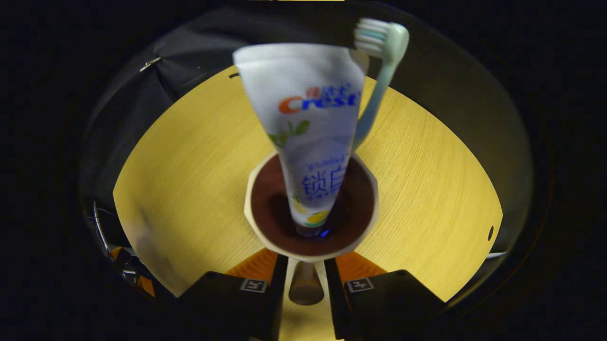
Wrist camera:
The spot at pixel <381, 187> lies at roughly 19.1 cm from the camera.
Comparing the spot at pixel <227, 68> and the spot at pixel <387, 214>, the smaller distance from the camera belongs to the spot at pixel <387, 214>.
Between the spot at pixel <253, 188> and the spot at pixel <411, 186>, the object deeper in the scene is the spot at pixel <411, 186>.
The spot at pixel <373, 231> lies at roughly 17.1 cm from the camera.
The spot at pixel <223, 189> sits 19.4 cm from the camera.
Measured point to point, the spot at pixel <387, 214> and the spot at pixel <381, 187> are 4.3 cm apart.
